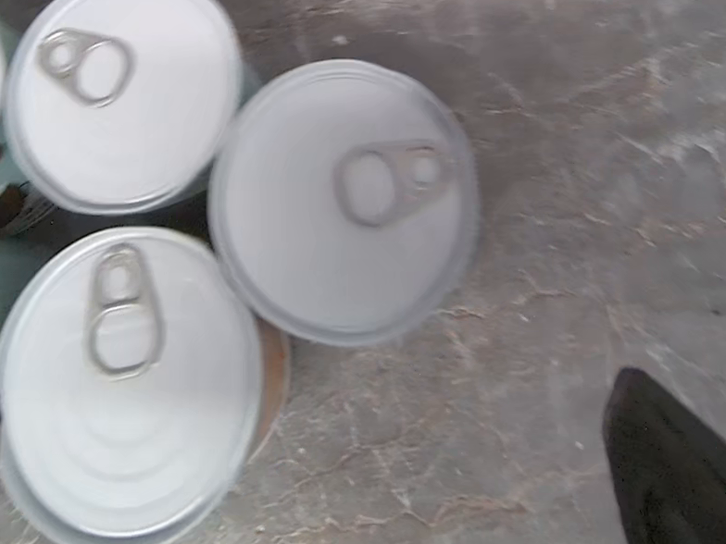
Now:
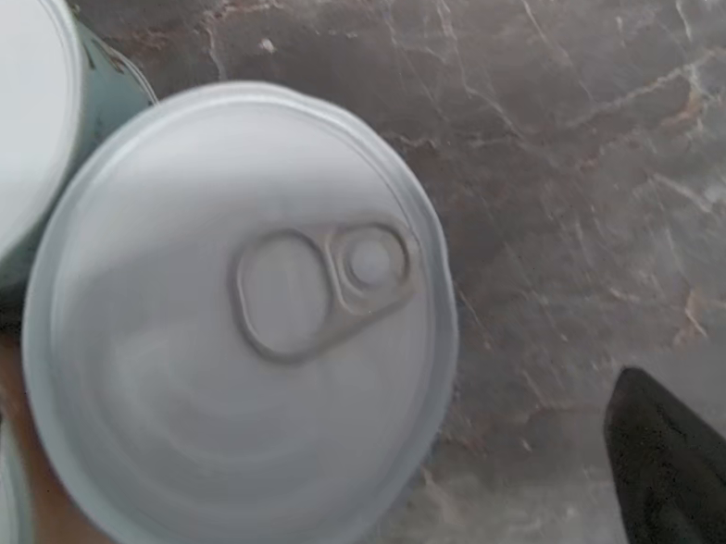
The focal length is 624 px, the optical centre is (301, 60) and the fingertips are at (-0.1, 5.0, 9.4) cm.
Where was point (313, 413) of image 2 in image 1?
[388, 255]
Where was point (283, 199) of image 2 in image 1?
[368, 132]
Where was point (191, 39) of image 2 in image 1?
[283, 34]
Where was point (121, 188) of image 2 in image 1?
[265, 128]
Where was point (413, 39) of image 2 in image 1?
[447, 37]
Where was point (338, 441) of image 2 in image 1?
[402, 271]
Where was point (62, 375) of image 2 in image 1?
[237, 237]
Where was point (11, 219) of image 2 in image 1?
[196, 153]
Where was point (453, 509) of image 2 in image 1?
[472, 359]
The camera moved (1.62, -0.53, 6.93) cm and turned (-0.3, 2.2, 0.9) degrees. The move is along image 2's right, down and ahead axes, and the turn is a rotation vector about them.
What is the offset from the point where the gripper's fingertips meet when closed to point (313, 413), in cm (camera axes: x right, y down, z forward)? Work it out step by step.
Match in image 1: (388, 255)
Lens distortion: small
With the camera's turn undone = (388, 255) rotated by (0.3, -2.2, -0.9) degrees = (367, 249)
Disparity in y = 249 - 413 = -164 px
Pixels from centre = 249 - 60 = 189 px
Depth = (focal length * move down - pixels from centre * move ahead) / disparity = (624 * (-0.53) - 189 * 6.93) / (-164) = (-330.72 - 1309.77) / (-164) = -1640.49 / (-164) = 10.0 cm
Right of the camera ≈ 0.2 cm
Down from the camera ≈ 5.3 cm
Offset = (right, down, depth) - fingertips = (0.2, 5.3, 10.0) - (-0.1, 5.0, 9.4) = (0.3, 0.3, 0.6) cm
Between the fingers? yes
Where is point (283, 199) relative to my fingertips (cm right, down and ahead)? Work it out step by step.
Match in image 1: (368, 132)
Lens distortion: small
With the camera's turn undone = (368, 132) rotated by (0.3, -2.2, -0.9) degrees = (345, 128)
Disparity in y = 128 - 199 = -71 px
Pixels from centre = 128 - 60 = 68 px
Depth = (focal length * move down - pixels from centre * move ahead) / disparity = (624 * (-0.53) - 68 * 6.93) / (-71) = (-330.72 - 471.24) / (-71) = -801.96 / (-71) = 11.3 cm
Right of the camera = (x - centre x) * depth / focal length = (283 - 301) * 11.3 / 624 = -0.3 cm
Down from the camera = (y - centre y) * depth / focal length = (199 - 60) * 11.3 / 624 = 2.5 cm
Offset = (right, down, depth) - fingertips = (-0.3, 2.5, 11.3) - (-0.1, 5.0, 9.4) = (-0.2, -2.5, 1.9) cm
Between the fingers? no
